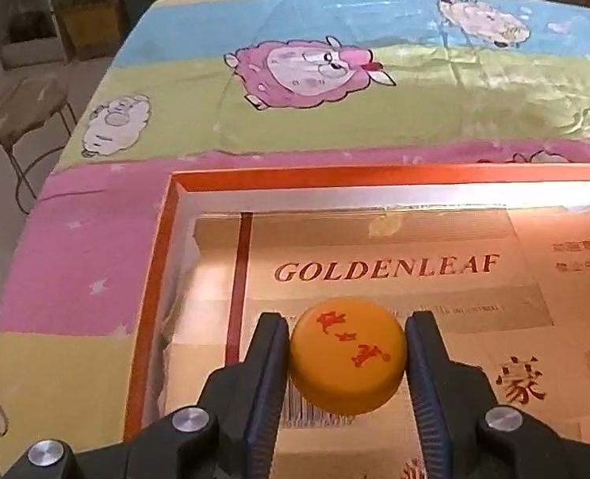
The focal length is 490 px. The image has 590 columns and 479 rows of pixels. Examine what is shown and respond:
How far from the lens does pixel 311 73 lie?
36.3 cm

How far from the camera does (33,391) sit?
0.205m

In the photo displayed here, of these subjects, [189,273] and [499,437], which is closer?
[499,437]

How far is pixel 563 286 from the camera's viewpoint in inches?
8.78

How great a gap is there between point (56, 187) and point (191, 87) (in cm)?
13.2

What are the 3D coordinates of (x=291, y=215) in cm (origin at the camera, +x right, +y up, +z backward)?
(-0.2, 1.3, -26.6)

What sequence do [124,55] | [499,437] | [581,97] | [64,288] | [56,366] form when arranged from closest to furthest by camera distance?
[499,437] < [56,366] < [64,288] < [581,97] < [124,55]

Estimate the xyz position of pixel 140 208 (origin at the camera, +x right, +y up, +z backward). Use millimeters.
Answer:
(-92, 17, -278)

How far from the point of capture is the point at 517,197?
0.257 metres

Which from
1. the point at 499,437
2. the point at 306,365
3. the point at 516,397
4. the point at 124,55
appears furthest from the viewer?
the point at 124,55

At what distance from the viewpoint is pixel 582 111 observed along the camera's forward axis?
0.326 metres

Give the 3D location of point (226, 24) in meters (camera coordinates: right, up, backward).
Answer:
(-0.069, 0.203, -0.430)

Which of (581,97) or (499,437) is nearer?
(499,437)

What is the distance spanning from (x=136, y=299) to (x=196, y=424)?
0.170 m

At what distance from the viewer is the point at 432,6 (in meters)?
0.434

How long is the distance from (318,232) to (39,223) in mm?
174

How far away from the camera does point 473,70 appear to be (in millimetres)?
356

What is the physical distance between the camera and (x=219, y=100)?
1.138 ft

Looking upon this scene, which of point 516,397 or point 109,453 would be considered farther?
point 516,397

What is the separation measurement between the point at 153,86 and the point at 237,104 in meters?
0.081

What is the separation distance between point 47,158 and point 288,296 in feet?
4.346

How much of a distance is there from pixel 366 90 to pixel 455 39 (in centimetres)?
12.3

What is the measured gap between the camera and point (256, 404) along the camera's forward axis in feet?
0.292
